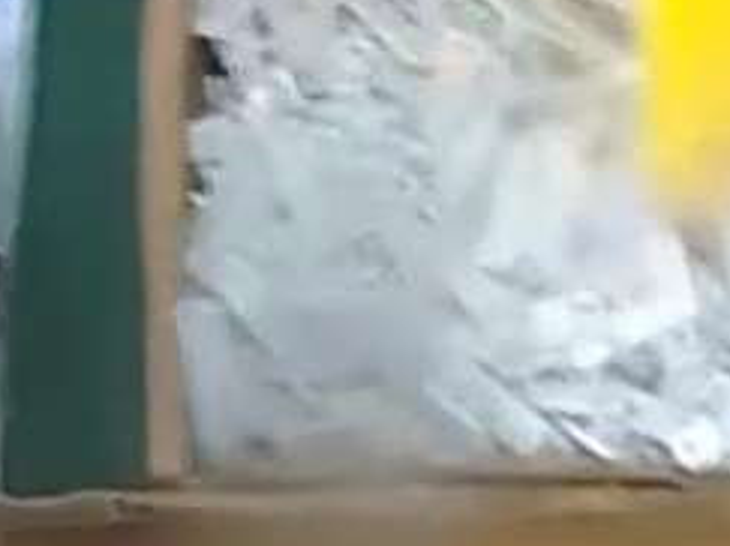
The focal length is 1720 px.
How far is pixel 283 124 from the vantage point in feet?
1.278

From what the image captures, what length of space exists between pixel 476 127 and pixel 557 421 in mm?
73

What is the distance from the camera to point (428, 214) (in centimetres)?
40.2

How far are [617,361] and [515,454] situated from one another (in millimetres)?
32

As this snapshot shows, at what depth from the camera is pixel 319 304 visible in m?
0.393

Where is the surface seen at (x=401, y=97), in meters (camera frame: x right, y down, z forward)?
(0.008, -0.041, 0.403)

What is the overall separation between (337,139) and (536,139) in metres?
0.047

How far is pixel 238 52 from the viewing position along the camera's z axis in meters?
0.395

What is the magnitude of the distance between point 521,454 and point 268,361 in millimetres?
59

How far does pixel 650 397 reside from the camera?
38.5 cm

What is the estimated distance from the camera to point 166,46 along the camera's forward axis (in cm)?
38.4

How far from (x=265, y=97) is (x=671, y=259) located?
98 millimetres

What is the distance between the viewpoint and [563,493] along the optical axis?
0.360 meters

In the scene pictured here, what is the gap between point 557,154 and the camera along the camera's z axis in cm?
40.5

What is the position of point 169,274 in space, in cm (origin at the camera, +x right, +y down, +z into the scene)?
(-4.1, 0.0, 38.3)

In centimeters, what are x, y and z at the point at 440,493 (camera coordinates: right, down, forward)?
(1.6, 4.6, 36.7)

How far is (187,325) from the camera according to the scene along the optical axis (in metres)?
0.382
